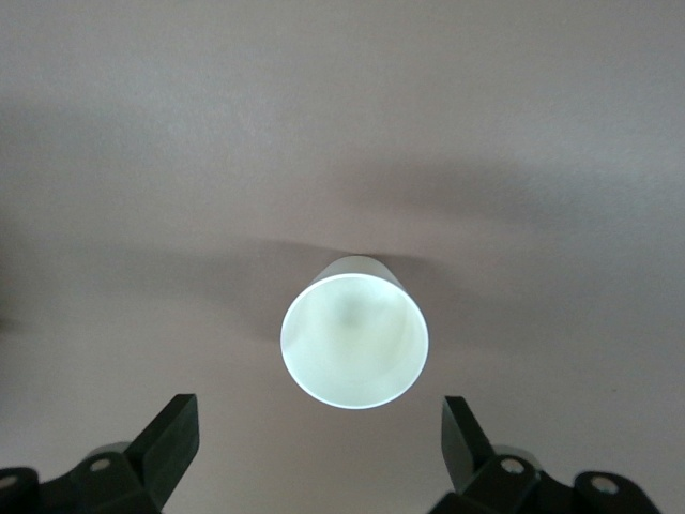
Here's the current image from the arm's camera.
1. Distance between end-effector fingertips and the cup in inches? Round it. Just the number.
5
